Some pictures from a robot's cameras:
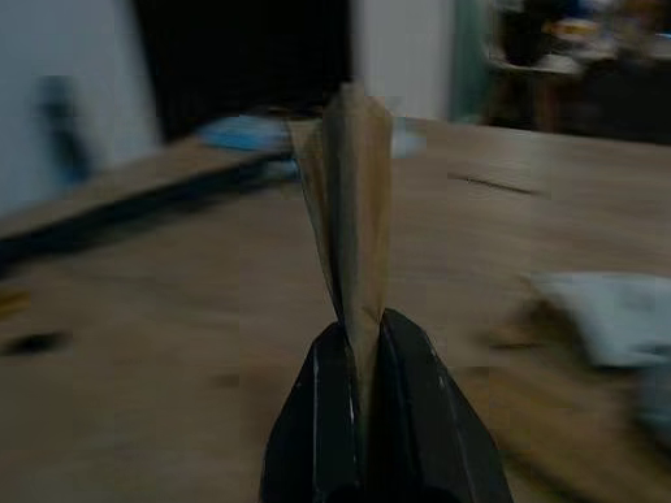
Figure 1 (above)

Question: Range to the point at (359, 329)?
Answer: About 3.7 inches.

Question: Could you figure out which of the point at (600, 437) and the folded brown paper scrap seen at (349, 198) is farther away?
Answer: The point at (600, 437).

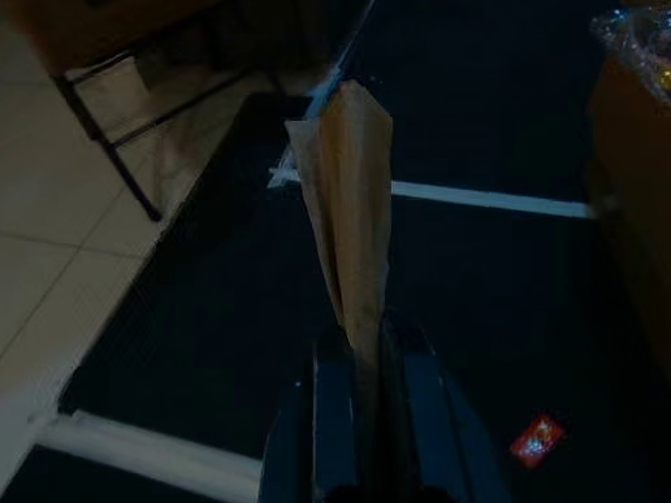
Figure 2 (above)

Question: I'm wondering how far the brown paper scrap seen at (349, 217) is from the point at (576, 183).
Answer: About 40.8 inches.

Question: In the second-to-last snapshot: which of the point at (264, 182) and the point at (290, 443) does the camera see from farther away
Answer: The point at (264, 182).

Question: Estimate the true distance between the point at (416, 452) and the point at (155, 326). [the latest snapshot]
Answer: About 39.1 inches.

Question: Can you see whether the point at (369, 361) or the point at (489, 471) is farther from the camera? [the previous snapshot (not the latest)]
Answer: The point at (369, 361).

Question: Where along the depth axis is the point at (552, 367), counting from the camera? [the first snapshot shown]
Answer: About 10.1 inches.

